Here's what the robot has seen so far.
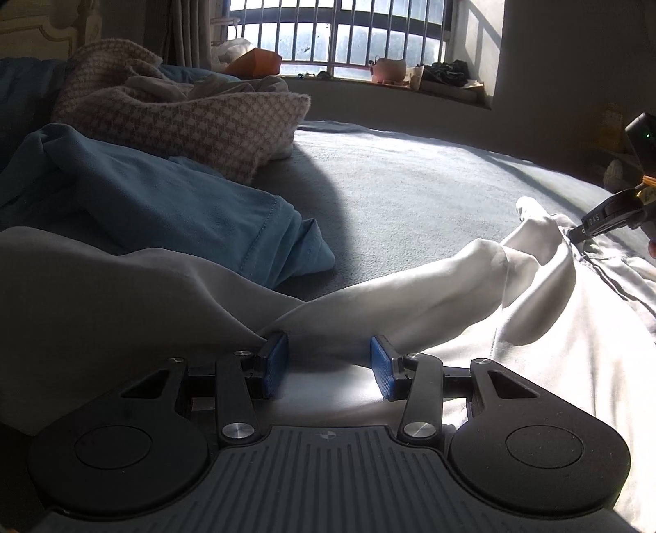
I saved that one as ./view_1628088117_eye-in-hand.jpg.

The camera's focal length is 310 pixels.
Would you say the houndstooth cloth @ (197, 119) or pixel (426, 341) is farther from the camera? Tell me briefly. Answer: the houndstooth cloth @ (197, 119)
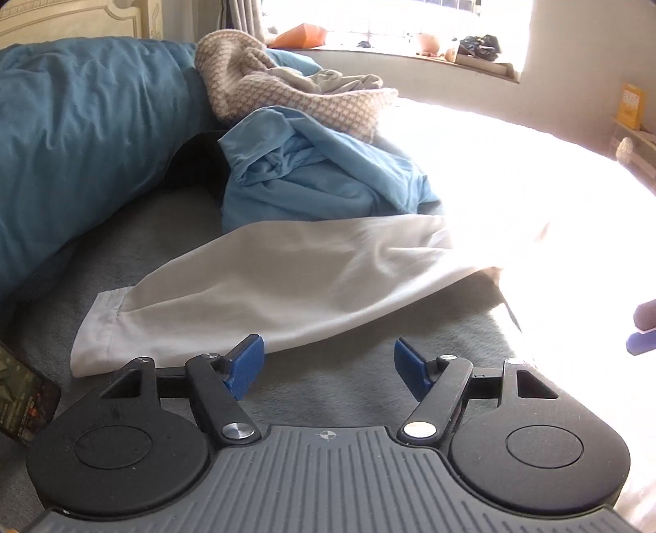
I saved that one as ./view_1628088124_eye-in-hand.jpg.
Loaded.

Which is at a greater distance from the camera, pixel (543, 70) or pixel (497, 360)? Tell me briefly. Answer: Looks like pixel (543, 70).
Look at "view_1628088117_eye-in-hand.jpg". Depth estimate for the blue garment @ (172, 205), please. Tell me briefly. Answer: 14.3cm.
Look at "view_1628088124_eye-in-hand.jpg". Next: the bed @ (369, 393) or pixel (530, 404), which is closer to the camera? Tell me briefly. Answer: Should be pixel (530, 404).
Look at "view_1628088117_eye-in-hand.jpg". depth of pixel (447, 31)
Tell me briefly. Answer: 148.5cm, roughly.
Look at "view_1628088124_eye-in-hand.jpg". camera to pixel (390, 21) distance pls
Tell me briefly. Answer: 155.8cm, roughly.
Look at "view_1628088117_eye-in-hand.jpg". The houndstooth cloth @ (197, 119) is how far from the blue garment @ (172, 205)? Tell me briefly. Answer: 16.2cm or so.
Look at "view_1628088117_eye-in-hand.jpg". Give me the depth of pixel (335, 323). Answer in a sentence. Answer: I'd say 14.6cm.
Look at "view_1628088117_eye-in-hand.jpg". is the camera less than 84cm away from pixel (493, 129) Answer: no
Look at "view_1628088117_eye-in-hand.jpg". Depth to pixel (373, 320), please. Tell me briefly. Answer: Maybe 15.4cm.
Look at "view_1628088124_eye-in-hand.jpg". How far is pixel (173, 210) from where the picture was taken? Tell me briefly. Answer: 35.0cm.
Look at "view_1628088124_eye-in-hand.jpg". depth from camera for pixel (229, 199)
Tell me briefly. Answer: Maybe 29.3cm.
